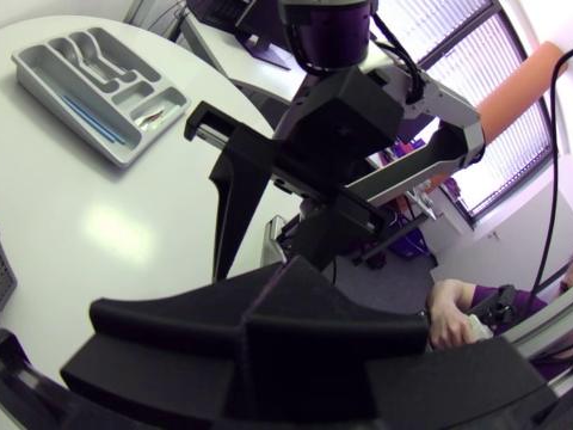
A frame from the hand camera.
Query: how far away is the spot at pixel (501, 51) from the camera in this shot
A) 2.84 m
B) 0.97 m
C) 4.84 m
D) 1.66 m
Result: D) 1.66 m
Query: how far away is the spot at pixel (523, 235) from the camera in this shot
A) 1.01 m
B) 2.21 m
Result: B) 2.21 m
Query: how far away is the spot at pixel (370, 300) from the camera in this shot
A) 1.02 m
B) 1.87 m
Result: B) 1.87 m
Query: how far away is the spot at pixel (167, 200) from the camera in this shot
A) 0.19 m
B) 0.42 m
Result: B) 0.42 m
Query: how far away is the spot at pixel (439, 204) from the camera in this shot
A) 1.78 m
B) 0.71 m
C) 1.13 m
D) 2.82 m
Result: D) 2.82 m
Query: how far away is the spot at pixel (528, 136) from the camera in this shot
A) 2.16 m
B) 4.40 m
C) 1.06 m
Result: A) 2.16 m
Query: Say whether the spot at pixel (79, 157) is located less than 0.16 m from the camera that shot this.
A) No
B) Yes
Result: A) No
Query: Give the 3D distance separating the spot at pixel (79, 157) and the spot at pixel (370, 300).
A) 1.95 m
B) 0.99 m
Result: A) 1.95 m
